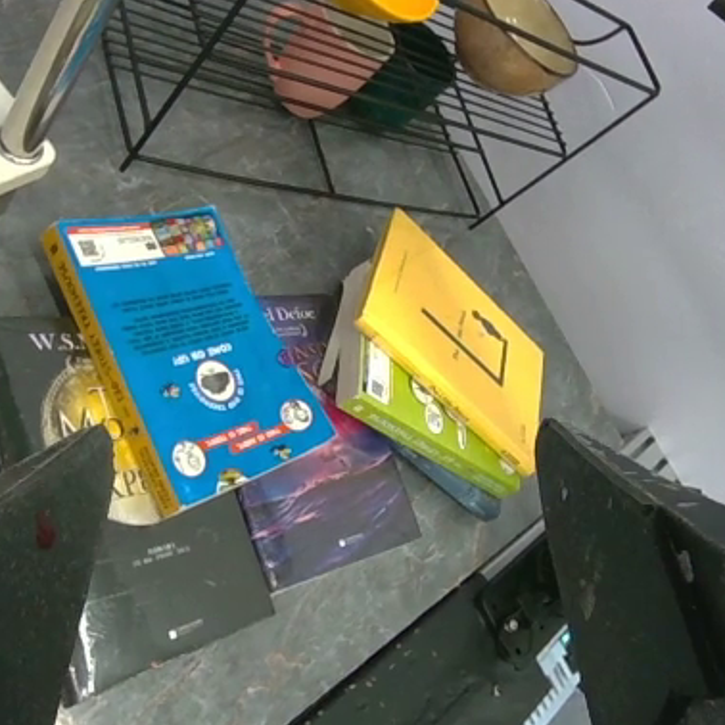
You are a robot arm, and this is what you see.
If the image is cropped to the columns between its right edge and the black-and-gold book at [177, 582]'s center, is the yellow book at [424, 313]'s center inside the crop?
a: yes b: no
a: yes
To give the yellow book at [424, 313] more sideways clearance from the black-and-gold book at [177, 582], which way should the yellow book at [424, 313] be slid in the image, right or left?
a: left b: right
b: right
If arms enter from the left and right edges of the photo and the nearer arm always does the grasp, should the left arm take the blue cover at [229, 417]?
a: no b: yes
b: yes
